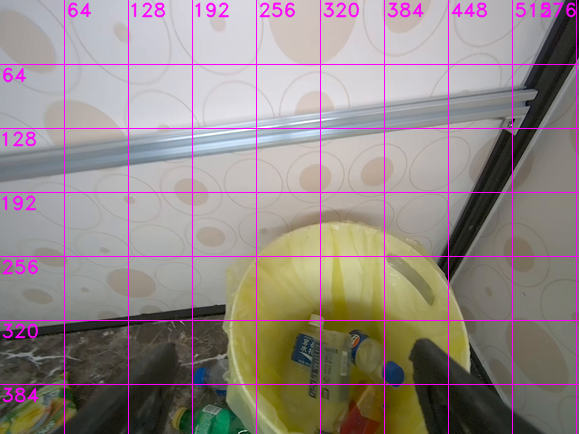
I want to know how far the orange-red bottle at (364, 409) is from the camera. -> 40.2 centimetres
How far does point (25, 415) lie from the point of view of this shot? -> 47.6 centimetres
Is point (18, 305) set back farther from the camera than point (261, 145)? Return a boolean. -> true
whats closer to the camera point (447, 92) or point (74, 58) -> point (74, 58)
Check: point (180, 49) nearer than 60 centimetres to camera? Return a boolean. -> true
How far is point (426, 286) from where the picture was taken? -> 32.2 centimetres
